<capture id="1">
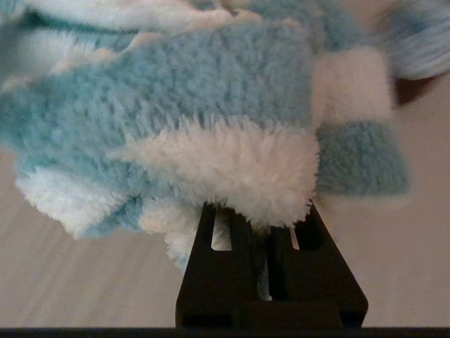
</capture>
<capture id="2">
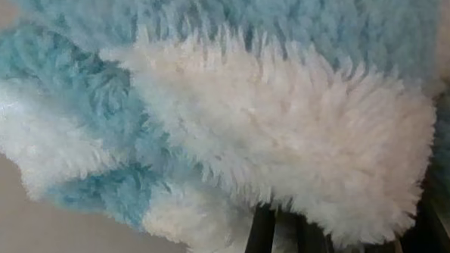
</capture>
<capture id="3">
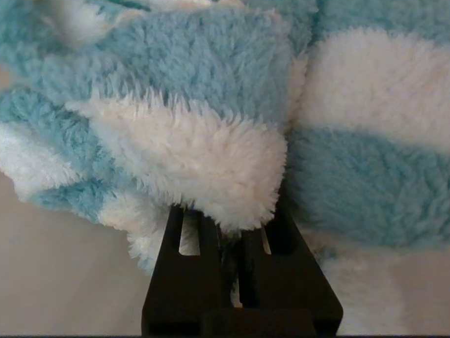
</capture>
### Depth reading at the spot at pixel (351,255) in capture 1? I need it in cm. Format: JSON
{"value_cm": 19.3}

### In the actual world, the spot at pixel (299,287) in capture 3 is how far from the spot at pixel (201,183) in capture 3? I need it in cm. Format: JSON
{"value_cm": 3.8}

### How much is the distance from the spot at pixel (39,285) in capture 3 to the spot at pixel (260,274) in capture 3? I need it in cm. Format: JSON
{"value_cm": 9.2}

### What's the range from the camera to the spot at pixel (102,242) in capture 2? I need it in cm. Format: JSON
{"value_cm": 15.5}

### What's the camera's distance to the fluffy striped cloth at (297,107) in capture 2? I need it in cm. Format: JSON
{"value_cm": 9.5}

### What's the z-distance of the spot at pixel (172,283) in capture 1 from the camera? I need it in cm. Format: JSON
{"value_cm": 17.9}

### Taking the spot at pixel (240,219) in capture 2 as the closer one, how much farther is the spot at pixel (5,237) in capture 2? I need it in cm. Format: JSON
{"value_cm": 4.0}

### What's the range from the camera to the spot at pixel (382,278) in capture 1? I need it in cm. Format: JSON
{"value_cm": 18.7}

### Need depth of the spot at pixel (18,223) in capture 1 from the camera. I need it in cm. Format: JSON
{"value_cm": 18.5}

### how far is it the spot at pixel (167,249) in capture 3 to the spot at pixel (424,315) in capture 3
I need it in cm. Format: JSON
{"value_cm": 15.3}

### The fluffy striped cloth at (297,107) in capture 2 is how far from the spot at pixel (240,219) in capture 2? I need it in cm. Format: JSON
{"value_cm": 3.4}

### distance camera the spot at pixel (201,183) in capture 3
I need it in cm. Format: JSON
{"value_cm": 9.3}

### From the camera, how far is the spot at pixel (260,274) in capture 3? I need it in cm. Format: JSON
{"value_cm": 7.8}

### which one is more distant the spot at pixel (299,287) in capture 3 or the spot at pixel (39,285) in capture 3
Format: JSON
{"value": "spot at pixel (39,285) in capture 3"}

